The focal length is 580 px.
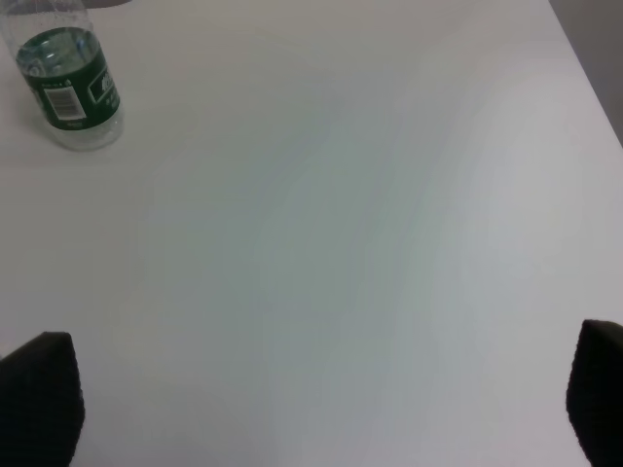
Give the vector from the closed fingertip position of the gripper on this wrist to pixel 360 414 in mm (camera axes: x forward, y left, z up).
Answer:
(199, -23, -66)

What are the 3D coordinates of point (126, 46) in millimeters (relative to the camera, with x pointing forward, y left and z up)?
(533, 165, 172)

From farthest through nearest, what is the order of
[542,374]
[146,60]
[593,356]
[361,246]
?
[146,60] → [361,246] → [542,374] → [593,356]

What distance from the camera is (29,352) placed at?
10.7 cm

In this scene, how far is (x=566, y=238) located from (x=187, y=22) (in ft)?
1.264

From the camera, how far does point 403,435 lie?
1.023ft

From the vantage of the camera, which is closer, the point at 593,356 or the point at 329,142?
the point at 593,356

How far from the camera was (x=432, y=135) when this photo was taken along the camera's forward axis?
45.1 cm

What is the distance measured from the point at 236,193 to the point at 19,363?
1.055 feet

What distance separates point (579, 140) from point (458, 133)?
0.088m

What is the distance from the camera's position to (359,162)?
0.436 metres

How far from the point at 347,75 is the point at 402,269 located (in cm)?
20.2

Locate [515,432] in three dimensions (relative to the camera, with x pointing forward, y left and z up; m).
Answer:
(0.311, -0.108, -0.103)

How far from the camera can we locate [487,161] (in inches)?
17.04

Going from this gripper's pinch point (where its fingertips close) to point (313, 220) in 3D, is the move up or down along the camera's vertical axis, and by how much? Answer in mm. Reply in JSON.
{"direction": "up", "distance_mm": 42}

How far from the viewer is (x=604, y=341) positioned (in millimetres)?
104

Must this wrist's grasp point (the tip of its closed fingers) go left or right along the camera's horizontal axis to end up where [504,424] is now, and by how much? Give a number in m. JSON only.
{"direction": "right", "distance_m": 0.099}

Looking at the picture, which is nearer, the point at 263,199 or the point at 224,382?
the point at 224,382

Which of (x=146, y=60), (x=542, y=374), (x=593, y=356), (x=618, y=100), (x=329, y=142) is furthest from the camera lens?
(x=618, y=100)

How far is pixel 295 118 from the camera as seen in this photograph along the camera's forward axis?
1.535ft

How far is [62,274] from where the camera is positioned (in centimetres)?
38.1

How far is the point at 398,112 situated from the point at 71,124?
9.68 inches

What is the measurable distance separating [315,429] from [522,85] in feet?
1.086

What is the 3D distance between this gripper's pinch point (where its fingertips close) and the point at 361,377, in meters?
0.219

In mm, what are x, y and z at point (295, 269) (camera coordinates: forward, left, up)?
(378, 9, -21)

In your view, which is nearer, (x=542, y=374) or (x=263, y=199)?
(x=542, y=374)

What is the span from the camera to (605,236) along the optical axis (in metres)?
0.388
